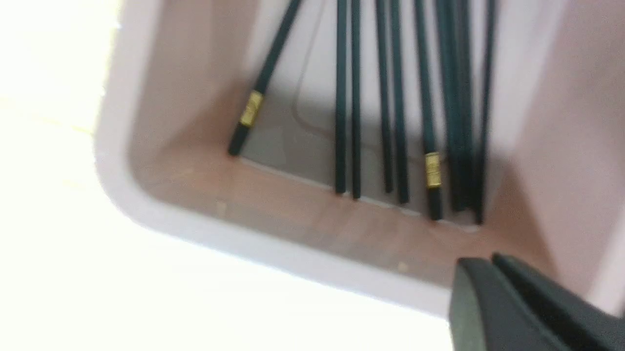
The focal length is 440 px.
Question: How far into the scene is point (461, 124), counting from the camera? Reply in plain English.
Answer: The camera is 27.6 centimeters from point (461, 124).

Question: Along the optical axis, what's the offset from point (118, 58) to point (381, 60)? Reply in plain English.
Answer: Point (381, 60) is farther by 9.2 centimeters.

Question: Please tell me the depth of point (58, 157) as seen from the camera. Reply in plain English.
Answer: Estimated at 27.3 centimeters.

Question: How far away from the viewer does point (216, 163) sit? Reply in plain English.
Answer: 25.4 centimeters.

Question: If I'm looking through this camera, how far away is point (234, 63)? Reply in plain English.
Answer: About 25.6 centimeters.

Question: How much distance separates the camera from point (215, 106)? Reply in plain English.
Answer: 24.8 centimeters from the camera.

